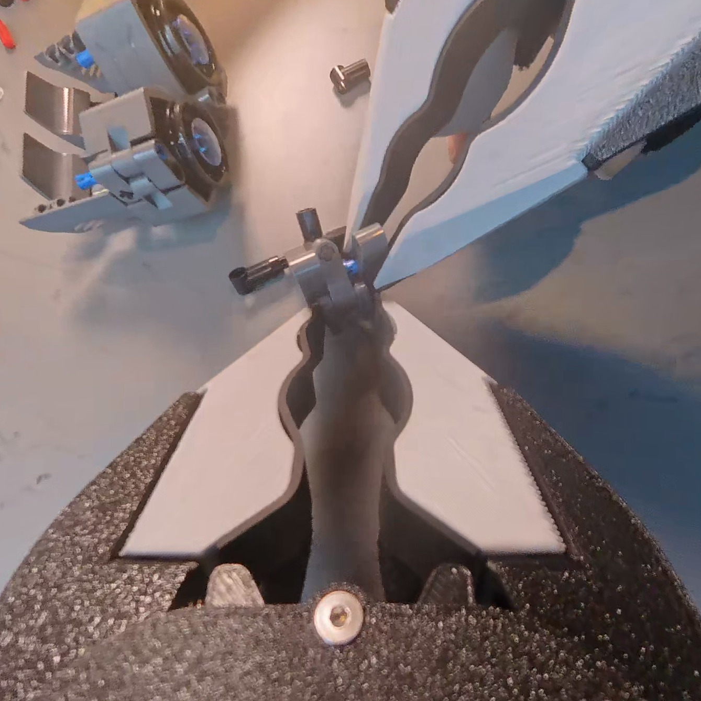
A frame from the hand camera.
The range from the camera to pixel (28, 76) is 15.9 centimeters.
Seen from the camera, the table at (12, 364) lies at a depth of 16.5 centimeters.
Looking through the camera, pixel (600, 237) is about 15.7 centimeters away.
In the comparison between pixel (489, 331) and pixel (424, 253), the closer to the camera is pixel (424, 253).
Measured from the camera, pixel (260, 203) is 17.3 centimeters away.
Taking depth into account, the table at (12, 364) and pixel (597, 462) are 21.7 centimeters apart.
The estimated depth of pixel (597, 462) from the camera is 13.9 centimeters.
